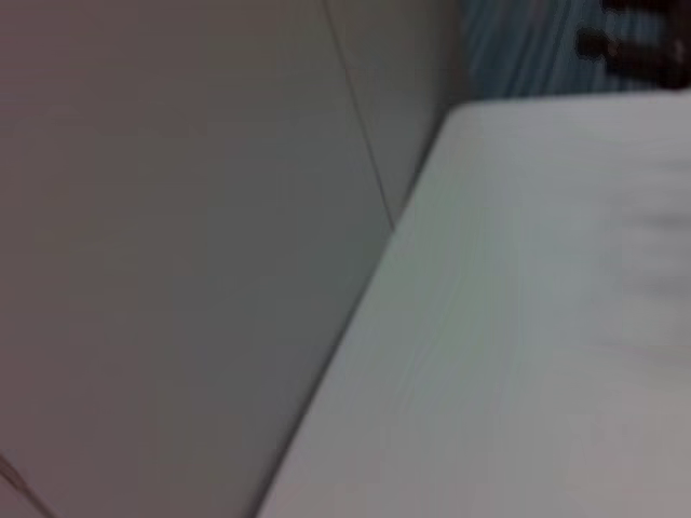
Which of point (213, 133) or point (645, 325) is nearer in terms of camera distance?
point (213, 133)

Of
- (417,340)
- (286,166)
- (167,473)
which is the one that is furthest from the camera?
(417,340)

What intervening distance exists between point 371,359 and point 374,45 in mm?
294

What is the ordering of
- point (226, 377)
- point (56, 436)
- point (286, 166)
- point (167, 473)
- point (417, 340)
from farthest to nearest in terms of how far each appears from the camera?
point (417, 340) > point (286, 166) > point (226, 377) > point (167, 473) > point (56, 436)

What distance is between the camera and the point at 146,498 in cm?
39.0

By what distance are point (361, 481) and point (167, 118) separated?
287mm

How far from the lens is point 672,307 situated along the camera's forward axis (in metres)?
0.514

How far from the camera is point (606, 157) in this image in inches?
26.30

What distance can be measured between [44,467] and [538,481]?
12.02 inches

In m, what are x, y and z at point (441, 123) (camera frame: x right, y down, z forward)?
(0.125, -0.169, 0.802)

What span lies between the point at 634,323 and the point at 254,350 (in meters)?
0.293

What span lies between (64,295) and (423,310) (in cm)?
33.7

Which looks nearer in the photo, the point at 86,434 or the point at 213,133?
the point at 86,434

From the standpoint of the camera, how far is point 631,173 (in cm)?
63.8

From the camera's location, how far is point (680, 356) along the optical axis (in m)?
0.481

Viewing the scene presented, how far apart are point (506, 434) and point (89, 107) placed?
1.145ft

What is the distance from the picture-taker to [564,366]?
503 millimetres

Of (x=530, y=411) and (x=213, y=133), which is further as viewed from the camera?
(x=530, y=411)

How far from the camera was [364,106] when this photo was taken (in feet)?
1.997

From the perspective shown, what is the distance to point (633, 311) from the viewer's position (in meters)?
0.522

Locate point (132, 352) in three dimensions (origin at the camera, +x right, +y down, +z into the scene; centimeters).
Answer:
(-11.5, 5.1, 37.1)

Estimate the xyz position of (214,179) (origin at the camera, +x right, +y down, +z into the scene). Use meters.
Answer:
(-0.080, -0.053, 0.423)

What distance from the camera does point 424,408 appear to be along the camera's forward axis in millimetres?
512
